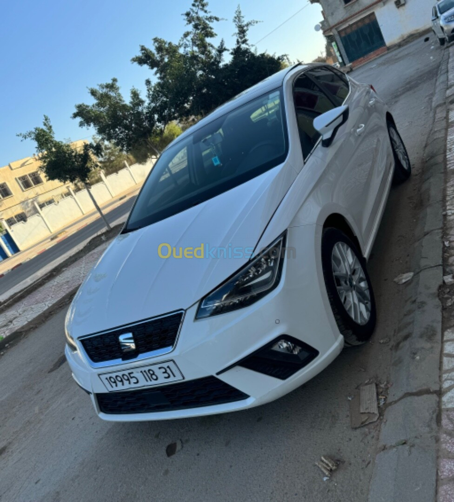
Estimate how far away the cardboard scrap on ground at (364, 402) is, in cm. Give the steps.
Endpoints: (361, 385), (365, 425)
Real size ≈ 22.3 cm
Size in pixels = √((365 - 361)² + (425 - 385)²) = 40 px
Focal length ≈ 440 px
Depth = focal length · real size / size in pixels = 440 · 22.3 / 40 = 245.3 cm
